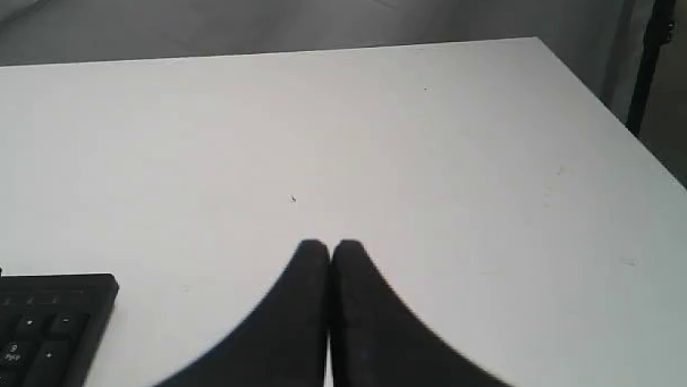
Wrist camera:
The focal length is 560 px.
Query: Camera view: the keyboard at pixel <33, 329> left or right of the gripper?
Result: left
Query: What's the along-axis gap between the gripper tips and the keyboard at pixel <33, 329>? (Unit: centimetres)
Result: 14.3cm
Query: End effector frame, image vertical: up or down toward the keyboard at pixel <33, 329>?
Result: down
